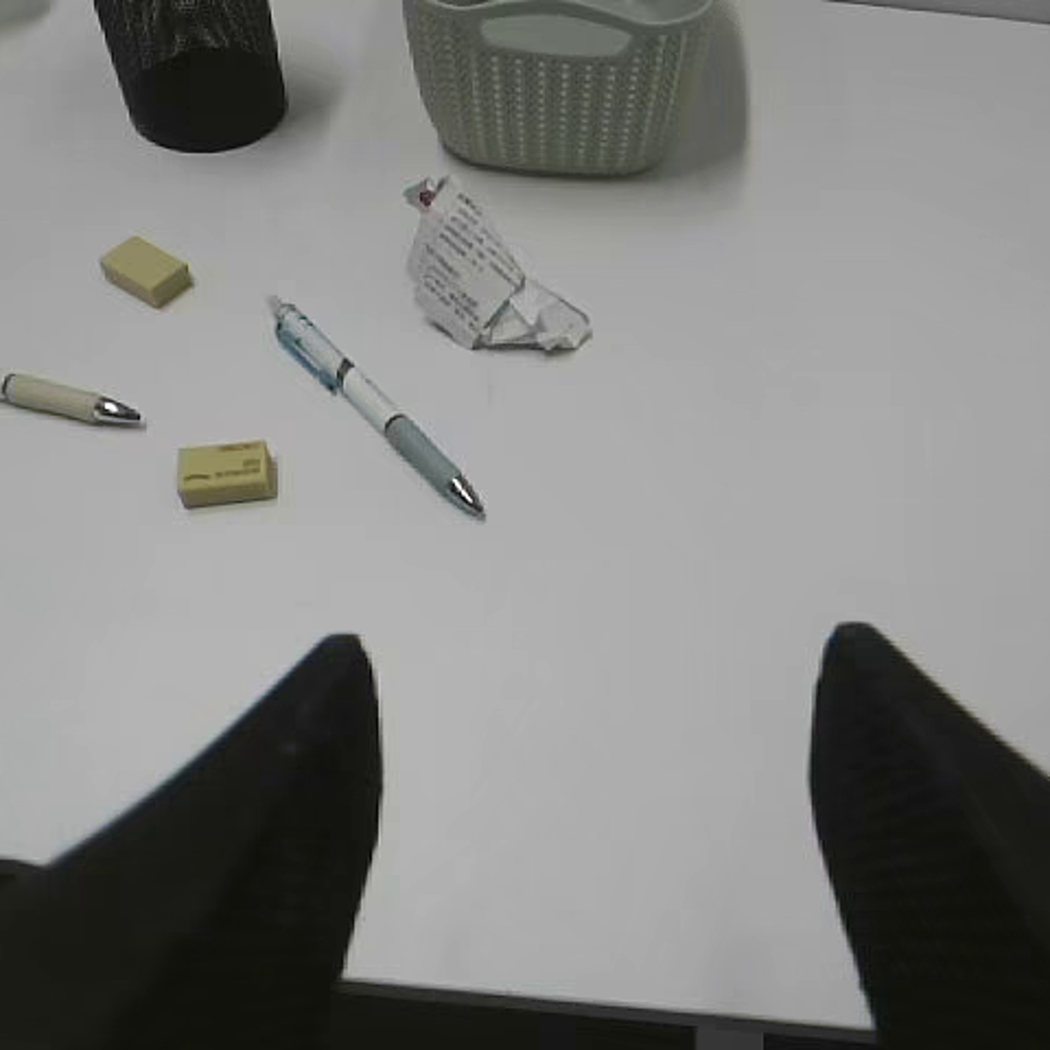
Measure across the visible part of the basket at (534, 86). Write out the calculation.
Actual size ≈ 12.7 cm
Opposite edges: (421, 87), (692, 87)
Size in pixels = 692 − 421 = 271 px
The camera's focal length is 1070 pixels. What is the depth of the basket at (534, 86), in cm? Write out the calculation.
Depth = focal length × actual size ÷ size in pixels = 1070 × 12.7 ÷ 271 = 50.1 cm
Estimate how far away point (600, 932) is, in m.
0.319
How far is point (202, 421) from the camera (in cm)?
42.7
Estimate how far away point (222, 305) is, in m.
0.467
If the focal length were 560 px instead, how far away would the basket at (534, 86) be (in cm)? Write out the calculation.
Depth = focal length × actual size ÷ size in pixels = 560 × 12.7 ÷ 271 = 26.2 cm
